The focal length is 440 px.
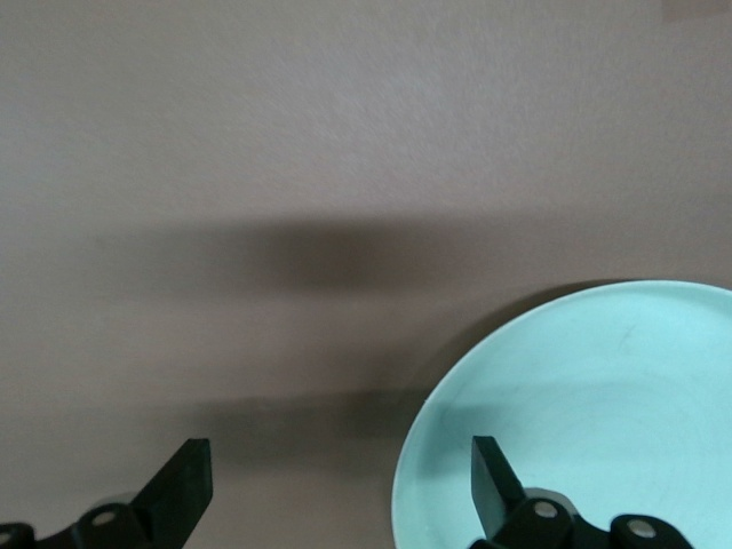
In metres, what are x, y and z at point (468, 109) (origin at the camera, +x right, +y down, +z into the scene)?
(0.036, -0.061, 0.159)

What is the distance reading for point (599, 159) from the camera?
0.533ft

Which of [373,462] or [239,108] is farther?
[373,462]

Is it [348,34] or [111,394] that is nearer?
[348,34]

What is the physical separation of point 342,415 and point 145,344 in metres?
0.087

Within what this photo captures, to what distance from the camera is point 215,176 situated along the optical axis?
166mm

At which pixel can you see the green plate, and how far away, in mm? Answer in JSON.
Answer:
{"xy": [595, 413], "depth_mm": 181}

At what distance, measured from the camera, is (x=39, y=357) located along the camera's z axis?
0.604 feet

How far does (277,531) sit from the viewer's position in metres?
0.202

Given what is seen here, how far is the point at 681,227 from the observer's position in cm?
16.8

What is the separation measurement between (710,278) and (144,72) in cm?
22.8

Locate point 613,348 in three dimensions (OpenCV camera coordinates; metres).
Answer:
(0.096, 0.027, 0.174)

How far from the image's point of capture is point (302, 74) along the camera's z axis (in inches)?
6.20

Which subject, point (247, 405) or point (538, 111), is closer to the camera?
point (538, 111)

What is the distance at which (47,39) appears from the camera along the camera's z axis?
0.156 meters

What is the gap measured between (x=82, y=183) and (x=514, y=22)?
0.168 meters

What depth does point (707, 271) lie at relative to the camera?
0.564 feet

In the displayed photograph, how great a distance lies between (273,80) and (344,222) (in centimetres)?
5.7
